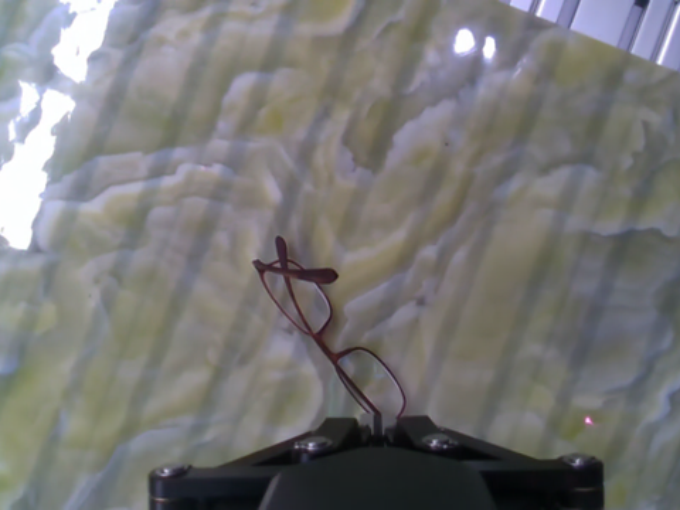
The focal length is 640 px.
Tell me the distance from the camera to point <23, 441>. Use millimeters. Format: JSON
Answer: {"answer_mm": 401}
Camera distance of point <89, 342> in millimeters? Format: JSON
Answer: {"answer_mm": 399}
What's the distance from my viewpoint to point <21, 123> in millimeters? Format: JSON
Answer: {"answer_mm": 401}
In this image, is point <615, 428> over 200 mm away from the camera? Format: JSON
Answer: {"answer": true}
From the camera's point of view, is point <282, 197> more than 900 mm away? Format: JSON
Answer: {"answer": false}
Can you estimate how far point <88, 252> is from point <597, 34> in millimeters? Format: JSON
Answer: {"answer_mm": 334}
Depth reading at point <88, 252> in millimeters? Format: JSON
Answer: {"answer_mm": 398}
At what distance from the camera does point <597, 34> appear in millimeters? Format: JSON
Answer: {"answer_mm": 379}
